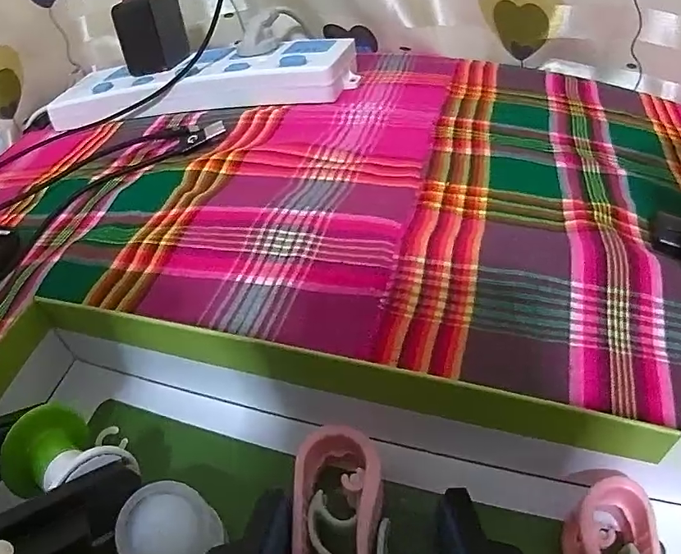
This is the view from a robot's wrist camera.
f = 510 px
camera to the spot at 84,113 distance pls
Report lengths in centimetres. The camera is 35.9 centimetres from the spot at 84,113.
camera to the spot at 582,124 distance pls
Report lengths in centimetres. The camera is 28.4 centimetres from the spot at 582,124.
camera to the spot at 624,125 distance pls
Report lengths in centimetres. The camera is 28.5 centimetres from the spot at 624,125.
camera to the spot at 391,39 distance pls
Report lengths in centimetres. The camera is 38.4 centimetres from the spot at 391,39.
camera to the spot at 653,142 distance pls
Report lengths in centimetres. The camera is 27.0 centimetres from the spot at 653,142.
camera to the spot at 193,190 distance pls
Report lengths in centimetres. The camera is 25.5 centimetres from the spot at 193,190.
